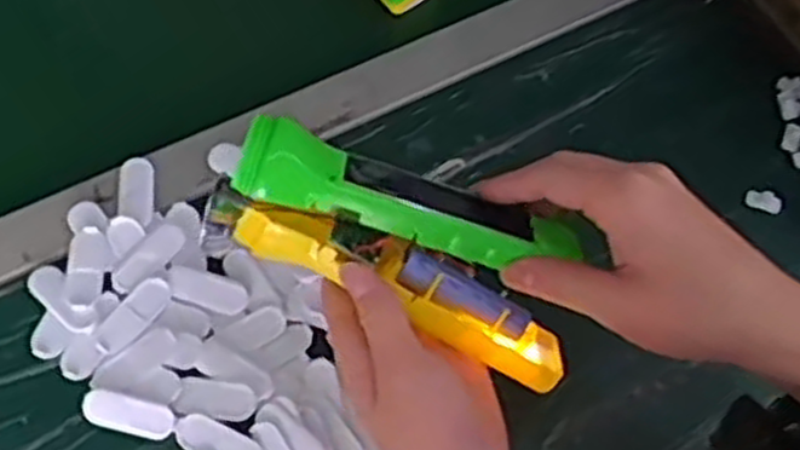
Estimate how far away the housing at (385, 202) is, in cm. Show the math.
Opposite edges: (245, 134), (581, 258)
Physical span ≈ 16.7 cm
Apparent span = √((581 - 245)² + (258 - 134)²) = 358 px
Focal length ≈ 970 px
Depth = focal length · physical span / apparent span = 970 · 16.7 / 358 = 45.2 cm
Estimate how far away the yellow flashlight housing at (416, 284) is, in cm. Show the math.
Opposite edges: (243, 209), (565, 366)
Physical span ≈ 16.8 cm
Apparent span = √((565 - 243)² + (366 - 209)²) = 358 px
Depth = focal length · physical span / apparent span = 970 · 16.8 / 358 = 45.5 cm
